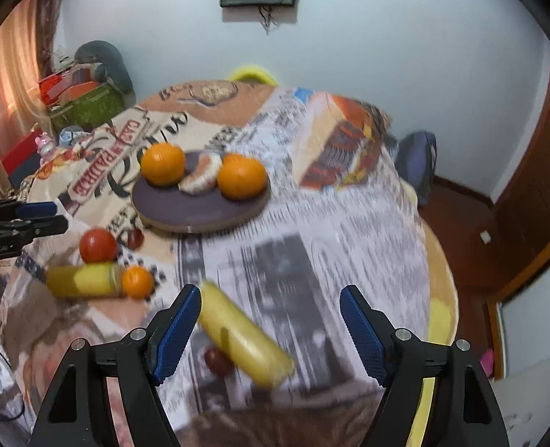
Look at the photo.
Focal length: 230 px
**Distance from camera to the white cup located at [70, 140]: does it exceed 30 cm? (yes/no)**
I can't tell, because I don't see any white cup.

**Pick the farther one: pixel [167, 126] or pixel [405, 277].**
Pixel [167, 126] lies farther out.

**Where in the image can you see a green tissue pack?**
I can't find the green tissue pack in this picture.

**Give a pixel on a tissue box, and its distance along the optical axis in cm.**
This image doesn't seem to have a tissue box in it.

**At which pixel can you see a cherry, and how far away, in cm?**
[219, 360], 15.8 cm

